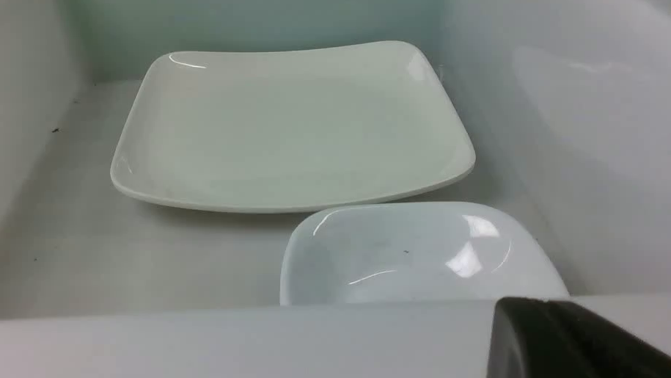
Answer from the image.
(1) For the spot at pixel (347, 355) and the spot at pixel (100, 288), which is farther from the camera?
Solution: The spot at pixel (100, 288).
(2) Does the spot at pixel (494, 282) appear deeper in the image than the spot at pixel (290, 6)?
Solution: nope
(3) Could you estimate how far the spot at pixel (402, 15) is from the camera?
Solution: About 588 mm from the camera.
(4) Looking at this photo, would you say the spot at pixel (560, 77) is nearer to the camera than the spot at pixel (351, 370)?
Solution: nope
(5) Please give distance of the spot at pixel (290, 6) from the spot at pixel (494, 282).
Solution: They're about 344 mm apart.
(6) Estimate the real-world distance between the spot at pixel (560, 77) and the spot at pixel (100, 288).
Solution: About 288 mm.
